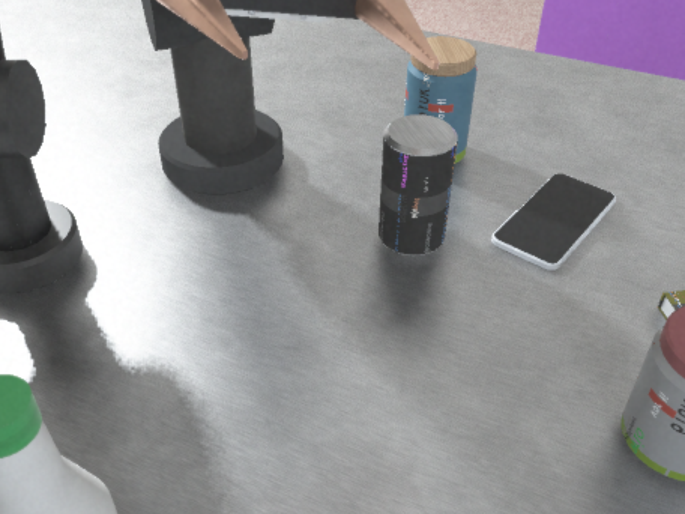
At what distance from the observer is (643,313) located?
2.166ft

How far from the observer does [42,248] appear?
2.182 feet

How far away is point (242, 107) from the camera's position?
763mm

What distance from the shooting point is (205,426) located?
56.4 centimetres

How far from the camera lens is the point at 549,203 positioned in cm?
76.7

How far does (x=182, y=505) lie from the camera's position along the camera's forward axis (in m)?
0.514

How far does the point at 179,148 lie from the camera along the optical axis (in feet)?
2.600

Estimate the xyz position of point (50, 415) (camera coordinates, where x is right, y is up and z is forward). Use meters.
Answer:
(-0.227, -0.122, 0.570)

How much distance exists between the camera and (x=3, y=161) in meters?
0.609

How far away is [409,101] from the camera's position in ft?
2.598
